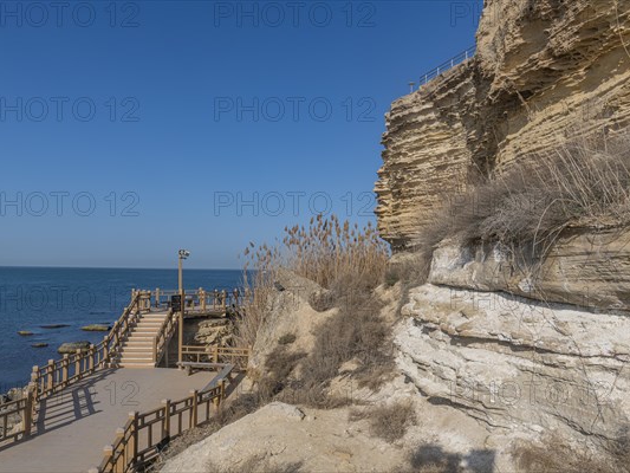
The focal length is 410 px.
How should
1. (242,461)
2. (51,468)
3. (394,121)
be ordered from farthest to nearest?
(394,121) > (51,468) > (242,461)

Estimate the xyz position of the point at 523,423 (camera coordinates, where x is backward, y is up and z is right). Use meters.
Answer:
(-4.69, -2.20, 2.44)

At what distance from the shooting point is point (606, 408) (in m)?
3.91

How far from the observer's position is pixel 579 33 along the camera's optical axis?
6.06 m

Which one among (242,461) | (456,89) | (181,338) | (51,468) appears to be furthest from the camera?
(181,338)

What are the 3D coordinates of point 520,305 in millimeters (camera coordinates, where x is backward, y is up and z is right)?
(-4887, -844, 2511)

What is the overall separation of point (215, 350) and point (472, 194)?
1032 centimetres

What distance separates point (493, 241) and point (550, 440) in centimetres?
248

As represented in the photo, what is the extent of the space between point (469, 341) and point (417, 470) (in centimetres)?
174

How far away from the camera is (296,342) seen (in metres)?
11.2

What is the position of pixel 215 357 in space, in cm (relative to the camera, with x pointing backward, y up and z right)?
(-1376, -405, -330)

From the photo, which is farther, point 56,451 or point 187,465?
point 56,451

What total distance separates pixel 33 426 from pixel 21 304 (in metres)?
58.8

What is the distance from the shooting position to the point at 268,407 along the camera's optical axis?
23.5ft

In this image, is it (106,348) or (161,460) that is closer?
(161,460)

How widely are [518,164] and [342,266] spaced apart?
26.2 ft

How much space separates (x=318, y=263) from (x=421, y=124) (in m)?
5.83

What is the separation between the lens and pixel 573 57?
251 inches

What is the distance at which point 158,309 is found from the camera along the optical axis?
20.1 m

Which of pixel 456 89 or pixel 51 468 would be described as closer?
pixel 51 468

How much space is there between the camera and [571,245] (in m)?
4.31

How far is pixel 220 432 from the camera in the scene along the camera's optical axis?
22.6ft

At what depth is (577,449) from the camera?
4124mm
